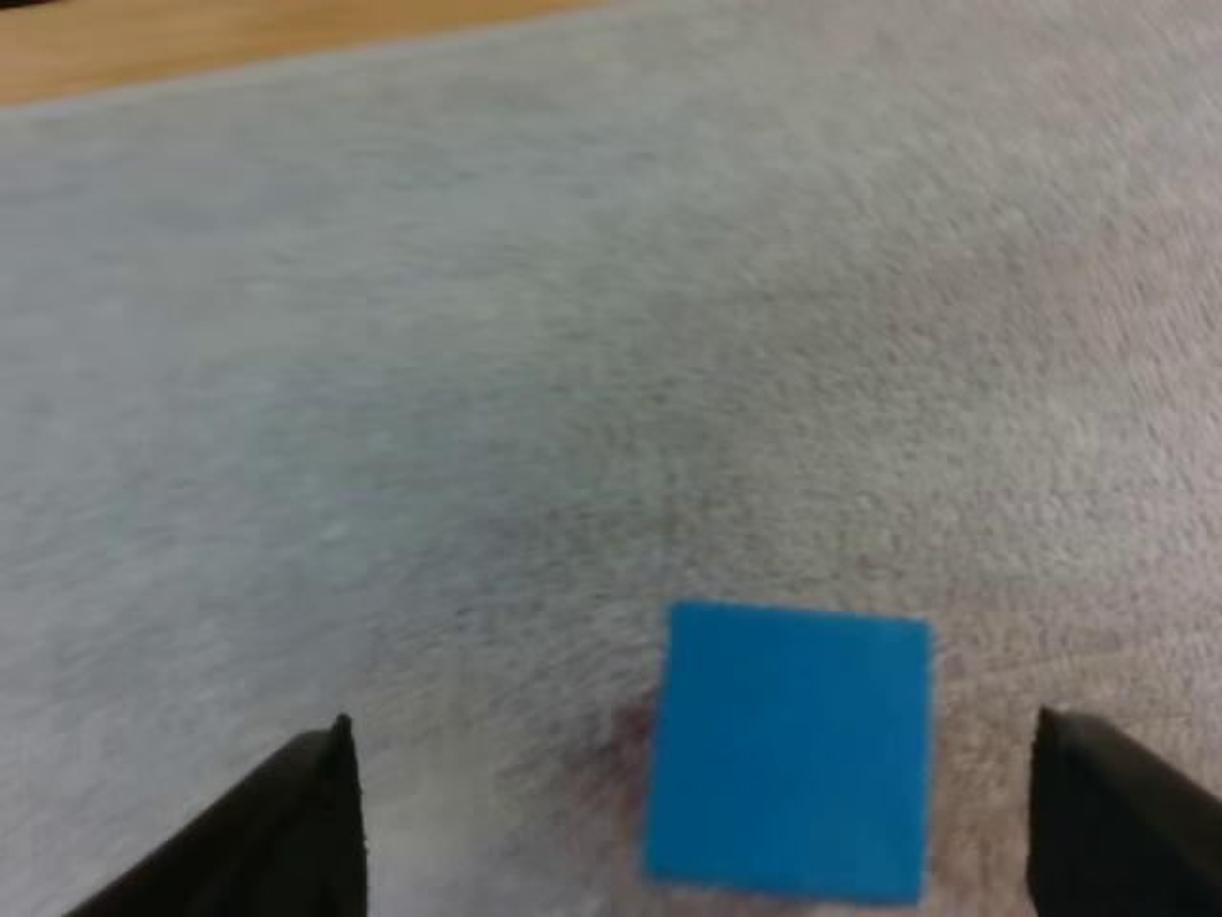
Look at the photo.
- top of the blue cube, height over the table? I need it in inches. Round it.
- 3in
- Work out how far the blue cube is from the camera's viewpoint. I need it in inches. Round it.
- 7in
